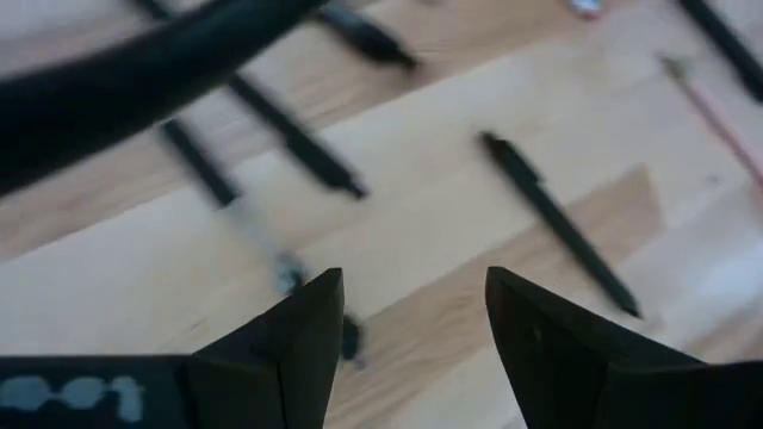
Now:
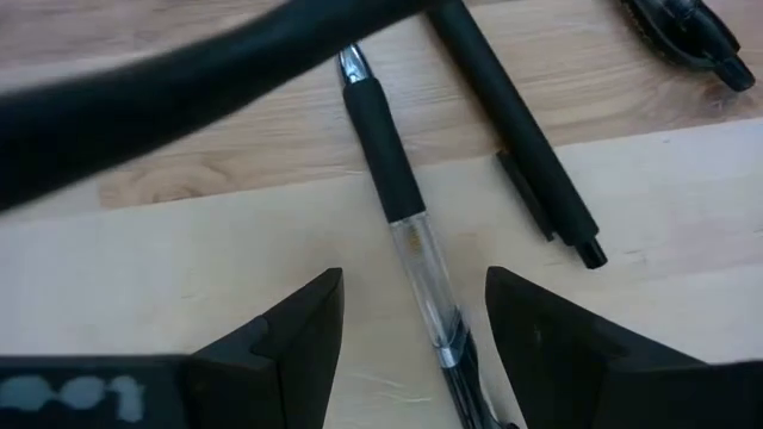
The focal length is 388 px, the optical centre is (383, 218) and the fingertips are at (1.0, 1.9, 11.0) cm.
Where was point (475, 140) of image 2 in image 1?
[266, 139]
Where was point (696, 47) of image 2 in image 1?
[380, 50]
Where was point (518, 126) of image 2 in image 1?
[291, 123]
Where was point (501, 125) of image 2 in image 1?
[280, 125]
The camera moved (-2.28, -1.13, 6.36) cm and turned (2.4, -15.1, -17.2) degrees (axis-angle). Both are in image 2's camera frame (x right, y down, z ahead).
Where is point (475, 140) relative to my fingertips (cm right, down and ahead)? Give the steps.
Match in image 1: (266, 139)
Lens distortion: small
With the camera's turn undone = (266, 139) rotated by (-2.4, 15.1, 17.2) degrees = (395, 143)
Disparity in x = 395 - 475 = -80 px
Pixels from centre = 395 - 383 = 12 px
Depth = (focal length × move right - pixels from centre × move ahead) / disparity = (388 × (-2.28) - 12 × 6.36) / (-80) = (-884.64 - 76.32) / (-80) = -960.96 / (-80) = 12.0 cm
Right of the camera = (x - centre x) × depth / focal length = (475 - 383) × 12.0 / 388 = 2.8 cm
Down from the camera = (y - centre y) × depth / focal length = (140 - 218) × 12.0 / 388 = -2.4 cm
Offset = (right, down, depth) - fingertips = (2.8, -2.4, 12.0) - (1.0, 1.9, 11.0) = (1.8, -4.3, 1.0) cm
Would the fingertips close on that exact spot? no
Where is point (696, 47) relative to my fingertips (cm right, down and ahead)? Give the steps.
Match in image 1: (380, 50)
Lens distortion: small
With the camera's turn undone = (380, 50) rotated by (-2.4, 15.1, 17.2) degrees = (532, 83)
Disparity in x = 532 - 696 = -164 px
Pixels from centre = 532 - 383 = 149 px
Depth = (focal length × move right - pixels from centre × move ahead) / disparity = (388 × (-2.28) - 149 × 6.36) / (-164) = (-884.64 - 947.64) / (-164) = -1832.28 / (-164) = 11.2 cm
Right of the camera ≈ 9.2 cm
Down from the camera ≈ -5.0 cm
Offset = (right, down, depth) - fingertips = (9.2, -5.0, 11.2) - (1.0, 1.9, 11.0) = (8.2, -6.9, 0.2) cm
Would the fingertips close on that exact spot? no
